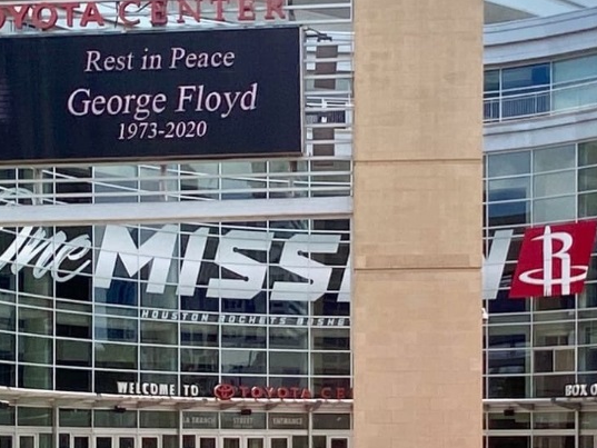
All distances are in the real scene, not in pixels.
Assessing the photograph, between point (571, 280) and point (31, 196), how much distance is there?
891 inches

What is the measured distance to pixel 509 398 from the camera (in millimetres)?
44500

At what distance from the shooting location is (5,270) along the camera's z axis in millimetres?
38144

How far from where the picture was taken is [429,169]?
2284 centimetres

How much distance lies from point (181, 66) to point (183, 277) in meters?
22.0

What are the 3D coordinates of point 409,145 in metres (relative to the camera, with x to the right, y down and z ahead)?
(2.12, -1.51, 22.93)

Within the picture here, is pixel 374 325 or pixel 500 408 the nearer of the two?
pixel 374 325

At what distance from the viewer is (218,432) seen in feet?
148

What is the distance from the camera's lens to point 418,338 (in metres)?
22.6

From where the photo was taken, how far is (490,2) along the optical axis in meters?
55.3

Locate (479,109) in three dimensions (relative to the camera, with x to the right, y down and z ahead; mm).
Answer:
(3449, -2181, 22888)

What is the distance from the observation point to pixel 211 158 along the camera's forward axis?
2338cm

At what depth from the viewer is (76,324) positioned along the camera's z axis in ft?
135

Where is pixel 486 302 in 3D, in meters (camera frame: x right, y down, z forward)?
(7.05, 2.96, 45.20)

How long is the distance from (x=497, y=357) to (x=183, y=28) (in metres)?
25.2

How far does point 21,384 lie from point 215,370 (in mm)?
8973

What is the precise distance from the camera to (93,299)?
41.9 m

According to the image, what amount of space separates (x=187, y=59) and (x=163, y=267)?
844 inches

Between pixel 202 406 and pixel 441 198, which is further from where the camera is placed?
pixel 202 406

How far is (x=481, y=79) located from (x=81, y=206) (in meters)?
8.23

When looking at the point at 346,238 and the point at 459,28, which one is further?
the point at 346,238
